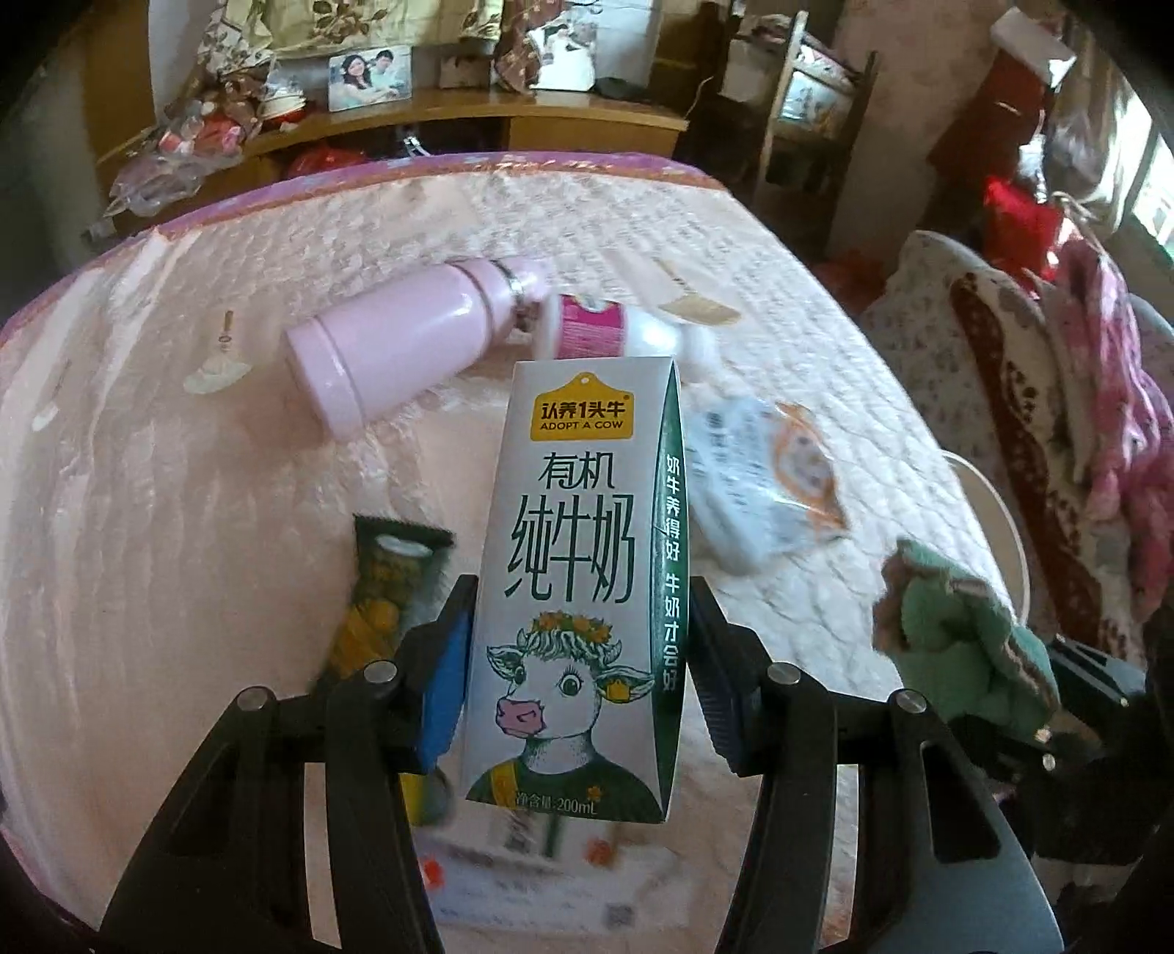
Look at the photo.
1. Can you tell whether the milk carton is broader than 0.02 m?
yes
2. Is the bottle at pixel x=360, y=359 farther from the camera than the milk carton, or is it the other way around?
the bottle
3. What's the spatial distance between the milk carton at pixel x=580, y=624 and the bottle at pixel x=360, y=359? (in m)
0.175 m
